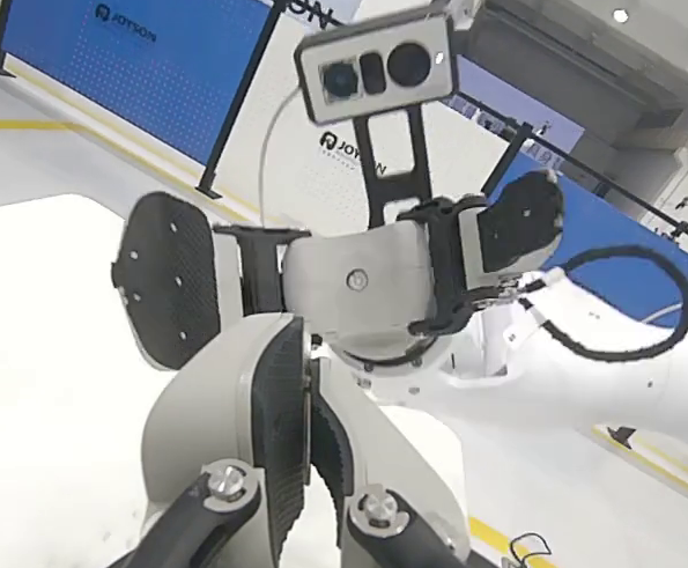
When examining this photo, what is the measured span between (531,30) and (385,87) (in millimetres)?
7507

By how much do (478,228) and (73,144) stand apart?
3.437 meters

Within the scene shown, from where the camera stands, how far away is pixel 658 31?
6238mm

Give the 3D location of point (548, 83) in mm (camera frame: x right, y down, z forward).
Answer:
(2398, -2327, 6970)

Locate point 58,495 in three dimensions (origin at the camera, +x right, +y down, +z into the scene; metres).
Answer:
(-0.175, 0.128, 0.311)

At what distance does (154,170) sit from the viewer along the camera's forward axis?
3.603 metres

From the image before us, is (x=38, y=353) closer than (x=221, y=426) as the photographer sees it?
No

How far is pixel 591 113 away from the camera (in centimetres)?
697.1

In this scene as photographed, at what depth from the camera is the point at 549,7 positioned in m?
6.757

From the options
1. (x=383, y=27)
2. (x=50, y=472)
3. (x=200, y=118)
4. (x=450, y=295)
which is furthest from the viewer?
(x=200, y=118)

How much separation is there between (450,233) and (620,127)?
7.715 m

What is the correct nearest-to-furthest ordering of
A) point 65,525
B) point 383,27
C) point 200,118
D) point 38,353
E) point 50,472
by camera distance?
1. point 383,27
2. point 65,525
3. point 50,472
4. point 38,353
5. point 200,118

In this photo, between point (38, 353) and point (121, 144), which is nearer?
point (38, 353)

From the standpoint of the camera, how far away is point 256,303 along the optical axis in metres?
0.213

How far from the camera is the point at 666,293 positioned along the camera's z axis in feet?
10.992

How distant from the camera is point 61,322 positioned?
46.3 cm

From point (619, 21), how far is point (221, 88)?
489.2cm

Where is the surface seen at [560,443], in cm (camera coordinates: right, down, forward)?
(122.3, 89.4, 307.3)

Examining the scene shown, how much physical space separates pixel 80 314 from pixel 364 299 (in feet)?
1.208

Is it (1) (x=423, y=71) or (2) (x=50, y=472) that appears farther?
(2) (x=50, y=472)

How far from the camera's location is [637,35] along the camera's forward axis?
630.5cm

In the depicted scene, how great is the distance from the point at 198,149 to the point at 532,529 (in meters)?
2.919

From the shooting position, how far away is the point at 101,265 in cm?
58.6
